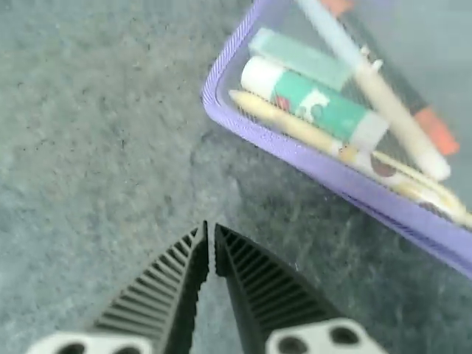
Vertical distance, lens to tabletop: 17.6 centimeters
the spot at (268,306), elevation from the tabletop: 8.2 centimeters
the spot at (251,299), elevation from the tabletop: 8.0 centimeters
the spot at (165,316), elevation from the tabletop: 9.2 centimeters
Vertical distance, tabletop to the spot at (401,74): 0.0 centimeters
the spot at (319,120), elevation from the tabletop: 1.7 centimeters
